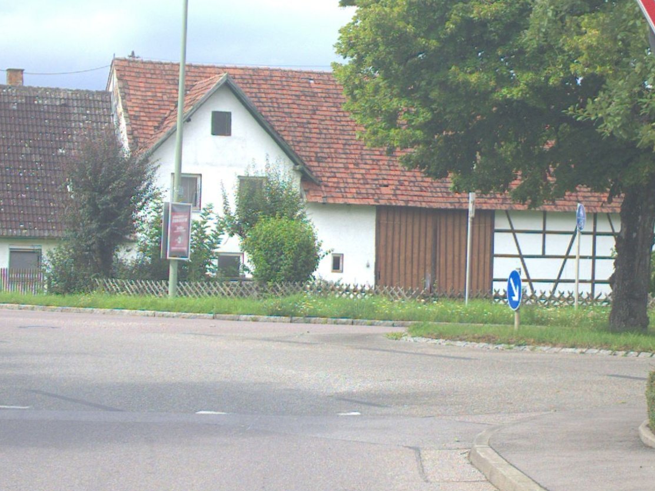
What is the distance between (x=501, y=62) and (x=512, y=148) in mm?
2848

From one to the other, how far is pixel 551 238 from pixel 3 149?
19229mm

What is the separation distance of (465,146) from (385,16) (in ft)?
11.4

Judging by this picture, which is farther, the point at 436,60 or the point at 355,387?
the point at 436,60

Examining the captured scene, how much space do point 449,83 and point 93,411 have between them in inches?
511

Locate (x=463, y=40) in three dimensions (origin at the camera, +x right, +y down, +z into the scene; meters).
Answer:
(1.98, -2.96, 29.43)

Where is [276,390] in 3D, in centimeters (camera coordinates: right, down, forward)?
(-52, 147, 2047)

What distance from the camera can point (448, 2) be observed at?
2933cm

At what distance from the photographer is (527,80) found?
97.2 feet

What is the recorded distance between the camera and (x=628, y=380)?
74.1ft

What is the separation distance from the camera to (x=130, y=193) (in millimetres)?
51354

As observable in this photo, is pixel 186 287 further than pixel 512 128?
Yes

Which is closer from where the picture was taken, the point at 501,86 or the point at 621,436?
the point at 621,436

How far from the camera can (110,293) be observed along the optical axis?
44.4m

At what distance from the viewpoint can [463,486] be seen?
510 inches

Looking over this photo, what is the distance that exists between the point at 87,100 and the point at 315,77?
8273mm

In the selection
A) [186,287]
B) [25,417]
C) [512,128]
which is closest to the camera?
[25,417]

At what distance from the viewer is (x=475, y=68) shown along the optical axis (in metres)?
29.1

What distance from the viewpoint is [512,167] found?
103ft

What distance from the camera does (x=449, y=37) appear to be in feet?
96.1

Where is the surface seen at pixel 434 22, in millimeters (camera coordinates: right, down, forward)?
(1554, -3223, 29319)

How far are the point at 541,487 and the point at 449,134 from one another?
18.4 meters

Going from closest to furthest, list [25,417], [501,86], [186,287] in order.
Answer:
[25,417] < [501,86] < [186,287]
